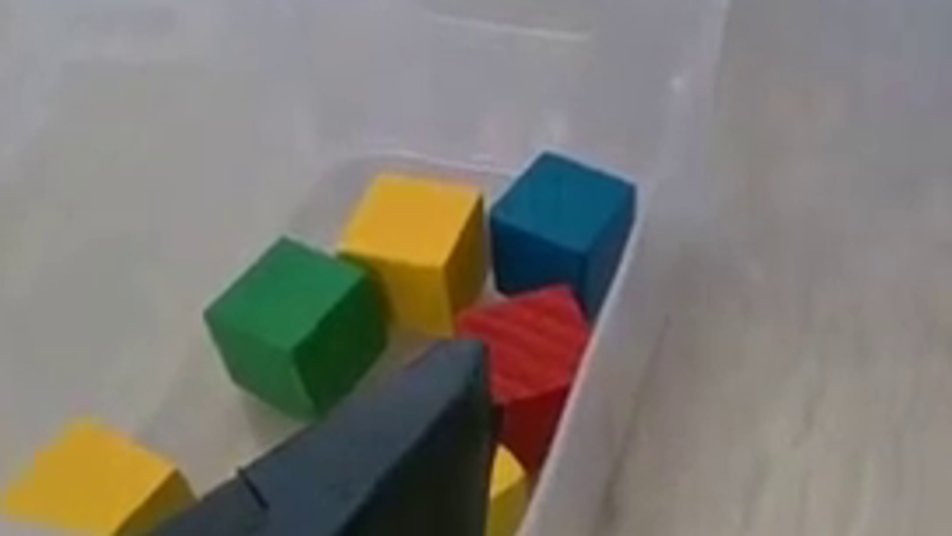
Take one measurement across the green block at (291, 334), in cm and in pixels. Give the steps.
Real size ≈ 4.3 cm
Edges: (241, 385), (360, 266)
Size in pixels = √((360 − 241)² + (385 − 266)²) = 168 px
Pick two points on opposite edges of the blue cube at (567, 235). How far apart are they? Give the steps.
Real size ≈ 3.6 cm
Edges: (491, 210), (620, 253)
Size in pixels = √((620 − 491)² + (253 − 210)²) = 136 px
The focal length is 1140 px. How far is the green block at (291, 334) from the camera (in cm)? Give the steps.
Depth = focal length × real size / size in pixels = 1140 × 4.3 / 168 = 29.2 cm
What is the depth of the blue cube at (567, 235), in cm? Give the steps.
Depth = focal length × real size / size in pixels = 1140 × 3.6 / 136 = 30.2 cm
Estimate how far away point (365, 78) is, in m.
0.365
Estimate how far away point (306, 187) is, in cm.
35.8
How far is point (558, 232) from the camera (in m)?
0.292
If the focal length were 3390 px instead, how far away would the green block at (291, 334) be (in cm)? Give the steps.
Depth = focal length × real size / size in pixels = 3390 × 4.3 / 168 = 86.8 cm
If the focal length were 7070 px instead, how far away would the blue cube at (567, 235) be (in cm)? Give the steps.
Depth = focal length × real size / size in pixels = 7070 × 3.6 / 136 = 187.1 cm
